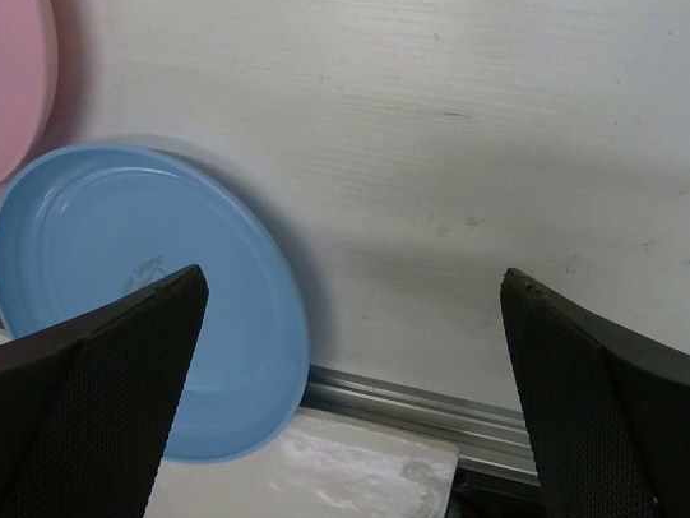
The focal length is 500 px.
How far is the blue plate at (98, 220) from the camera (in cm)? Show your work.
True size ≈ 19.3 cm
Opposite edges: (13, 179), (297, 403)
Size in pixels = √((297 − 13)² + (403 − 179)²) = 362 px
Distance = focal length × true size / size in pixels = 500 × 19.3 / 362 = 26.7 cm
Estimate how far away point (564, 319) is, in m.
0.102
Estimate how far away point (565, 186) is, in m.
0.220
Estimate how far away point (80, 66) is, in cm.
25.4
